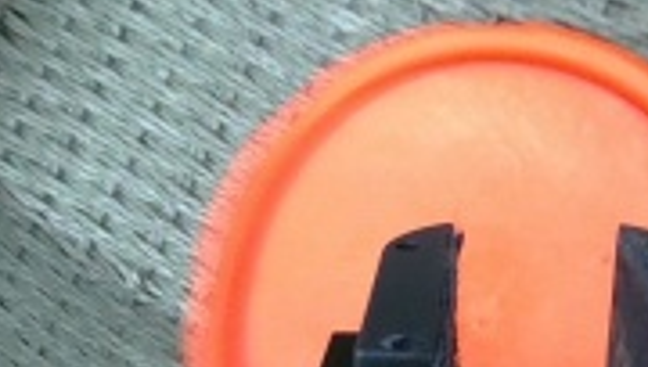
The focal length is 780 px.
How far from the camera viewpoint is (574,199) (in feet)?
0.592

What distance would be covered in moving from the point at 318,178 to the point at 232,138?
52 millimetres

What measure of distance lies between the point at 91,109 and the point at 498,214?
0.162m

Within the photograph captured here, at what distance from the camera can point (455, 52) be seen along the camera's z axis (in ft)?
0.647

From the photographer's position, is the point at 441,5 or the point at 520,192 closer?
the point at 520,192

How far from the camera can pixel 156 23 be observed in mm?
283

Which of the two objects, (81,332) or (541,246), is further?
(81,332)

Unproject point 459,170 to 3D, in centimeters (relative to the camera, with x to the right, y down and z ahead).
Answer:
(3.5, -0.3, 19.6)

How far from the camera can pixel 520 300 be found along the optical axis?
0.184 m

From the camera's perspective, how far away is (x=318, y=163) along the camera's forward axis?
21.5 centimetres

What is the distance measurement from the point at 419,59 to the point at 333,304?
6.7 cm

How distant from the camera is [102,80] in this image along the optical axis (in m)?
0.290

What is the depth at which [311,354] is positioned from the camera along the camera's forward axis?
20.7 cm

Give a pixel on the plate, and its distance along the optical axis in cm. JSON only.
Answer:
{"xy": [505, 246], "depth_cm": 18.8}

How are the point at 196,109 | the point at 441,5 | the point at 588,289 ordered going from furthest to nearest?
the point at 196,109, the point at 441,5, the point at 588,289

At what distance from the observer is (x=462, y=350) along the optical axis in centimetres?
18.9

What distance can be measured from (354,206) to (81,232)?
0.116 meters

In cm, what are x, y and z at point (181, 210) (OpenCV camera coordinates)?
(-4.4, 0.9, 26.1)
